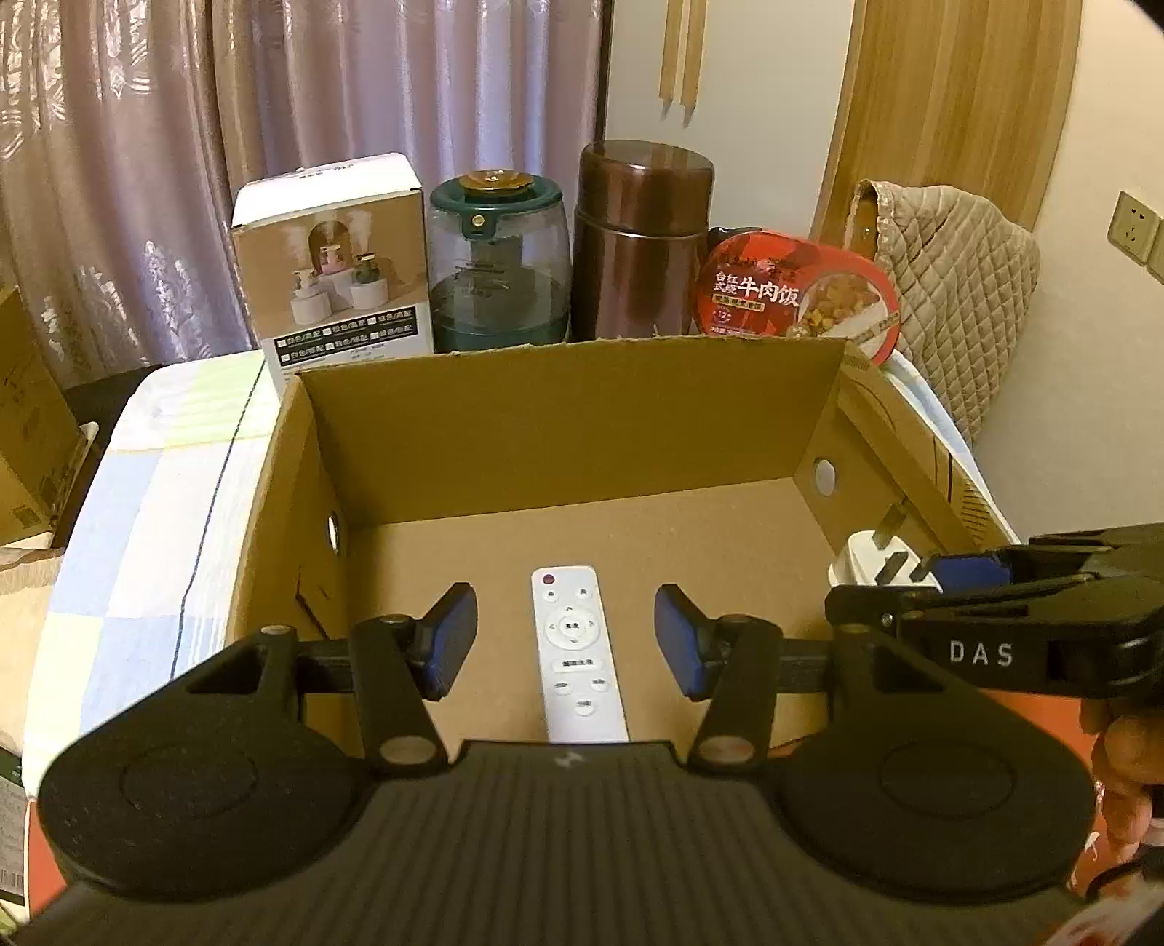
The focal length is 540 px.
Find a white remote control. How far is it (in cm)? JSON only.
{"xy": [577, 652], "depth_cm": 27.4}
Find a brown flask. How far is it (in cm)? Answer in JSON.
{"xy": [641, 241], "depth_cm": 38.9}
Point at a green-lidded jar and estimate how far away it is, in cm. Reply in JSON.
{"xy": [499, 266], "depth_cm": 37.8}
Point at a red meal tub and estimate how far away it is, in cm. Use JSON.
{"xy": [801, 292], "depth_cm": 44.9}
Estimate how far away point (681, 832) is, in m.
0.046
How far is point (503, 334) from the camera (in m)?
0.419
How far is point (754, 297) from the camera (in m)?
0.462
